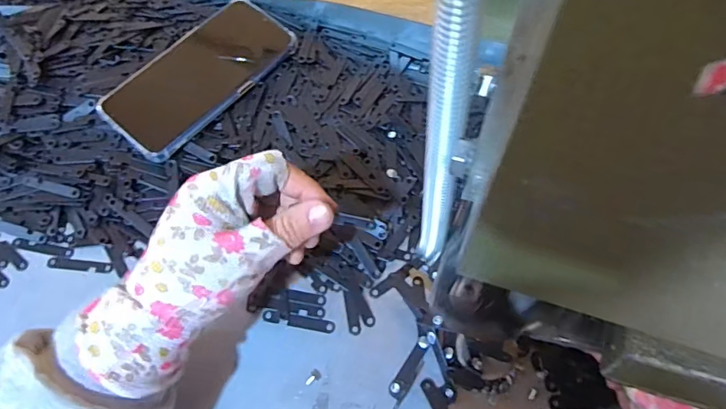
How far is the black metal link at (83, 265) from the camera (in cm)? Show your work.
Edges: (47, 262), (112, 268)
True size ≈ 5.1 cm
Size in the image = √((112 - 47)² + (268 - 262)²) = 65 px
Focal length ≈ 510 px
Depth = focal length · true size / size in the image = 510 · 5.1 / 65 = 40.0 cm
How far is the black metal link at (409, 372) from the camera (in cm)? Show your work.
Edges: (427, 341), (391, 396)
True size ≈ 4.5 cm
Size in the image = √((427 - 391)² + (396 - 341)²) = 66 px
Depth = focal length · true size / size in the image = 510 · 4.5 / 66 = 34.8 cm
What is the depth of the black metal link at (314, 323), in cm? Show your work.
Edges: (287, 319), (334, 328)
True size ≈ 3.5 cm
Size in the image = √((334 - 287)² + (328 - 319)²) = 48 px
Depth = focal length · true size / size in the image = 510 · 3.5 / 48 = 37.2 cm
